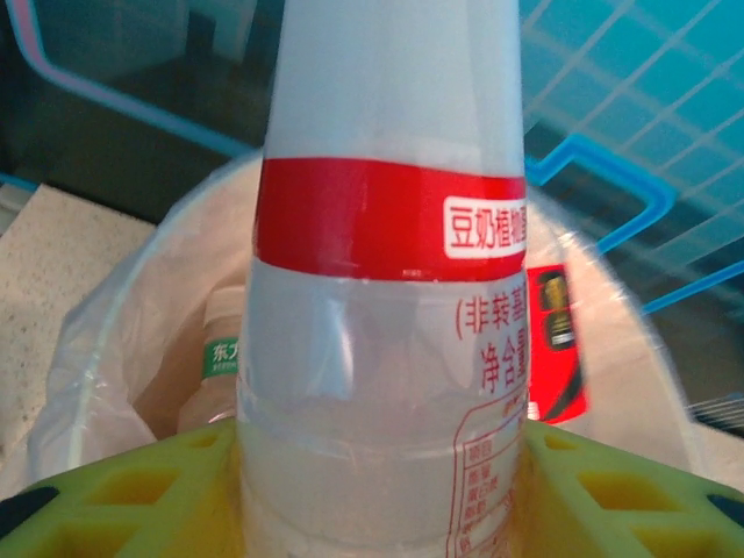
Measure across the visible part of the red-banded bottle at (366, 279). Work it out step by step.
True size ≈ 4.1 cm
Opposite edges: (249, 279), (526, 279)
Size in pixels = 526 - 249 = 277 px
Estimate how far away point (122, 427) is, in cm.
13.3
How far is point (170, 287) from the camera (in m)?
0.178
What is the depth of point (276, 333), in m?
0.061
